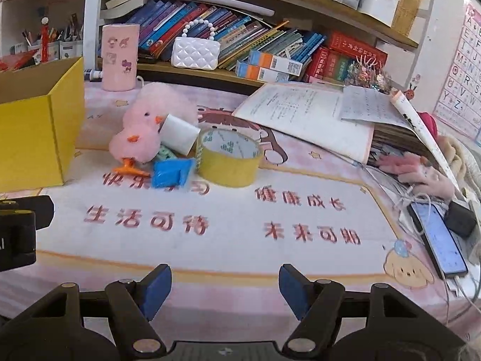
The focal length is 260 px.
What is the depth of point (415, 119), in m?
0.413
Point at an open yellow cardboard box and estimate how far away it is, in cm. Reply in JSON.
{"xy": [11, 138], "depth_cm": 21.1}
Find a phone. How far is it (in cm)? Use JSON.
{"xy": [440, 240], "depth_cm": 31.8}
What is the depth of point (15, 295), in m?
0.172
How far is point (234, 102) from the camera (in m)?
0.591
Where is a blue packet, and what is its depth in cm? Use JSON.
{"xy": [173, 173], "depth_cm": 30.8}
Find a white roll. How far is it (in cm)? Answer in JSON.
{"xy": [180, 134], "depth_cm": 34.8}
